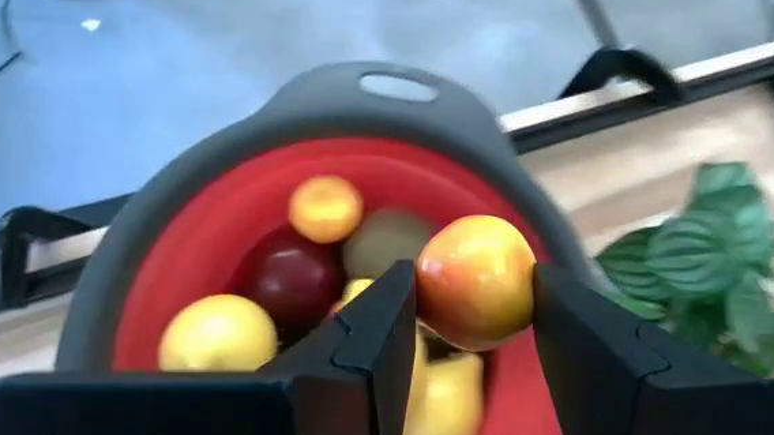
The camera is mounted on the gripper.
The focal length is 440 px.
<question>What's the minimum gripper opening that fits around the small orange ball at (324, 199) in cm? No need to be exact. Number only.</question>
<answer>3</answer>
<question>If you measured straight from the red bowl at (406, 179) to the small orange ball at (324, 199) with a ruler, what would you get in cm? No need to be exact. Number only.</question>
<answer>4</answer>
